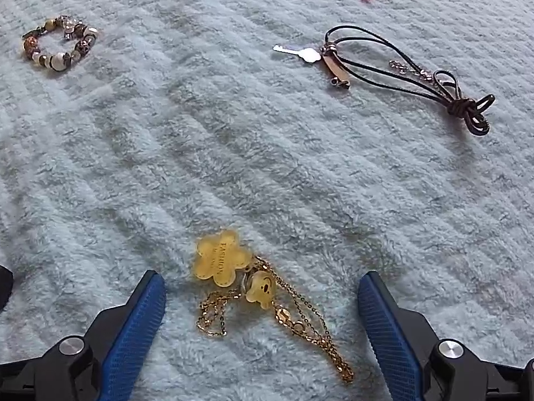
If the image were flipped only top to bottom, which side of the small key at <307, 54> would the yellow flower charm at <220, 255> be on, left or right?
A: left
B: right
A
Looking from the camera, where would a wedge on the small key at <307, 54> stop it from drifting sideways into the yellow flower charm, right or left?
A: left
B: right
A
